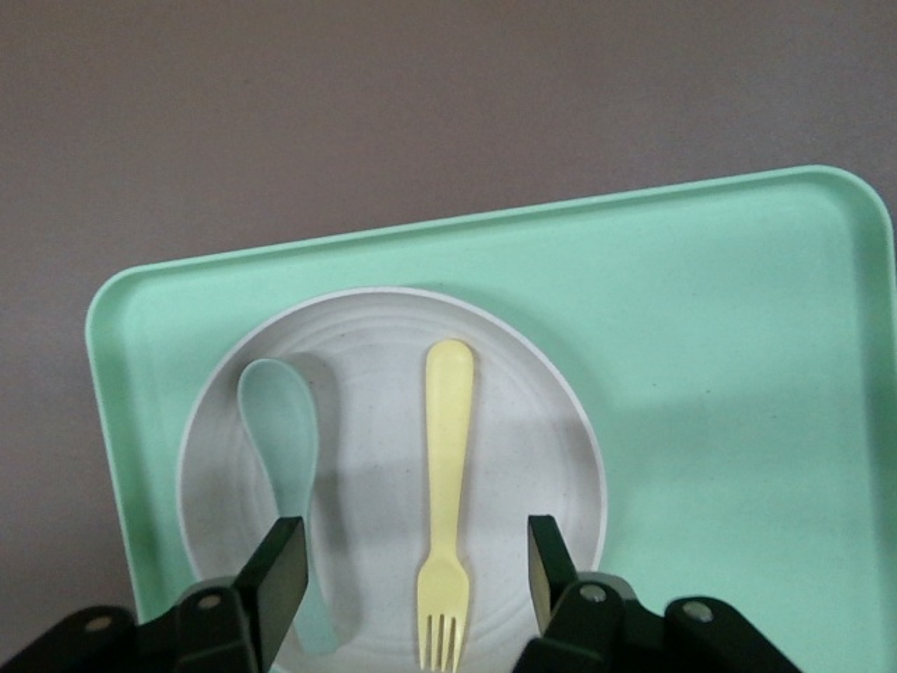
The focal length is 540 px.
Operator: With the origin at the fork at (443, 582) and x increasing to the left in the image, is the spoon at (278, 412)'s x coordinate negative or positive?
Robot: positive
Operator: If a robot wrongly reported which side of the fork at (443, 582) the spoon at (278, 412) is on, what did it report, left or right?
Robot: right
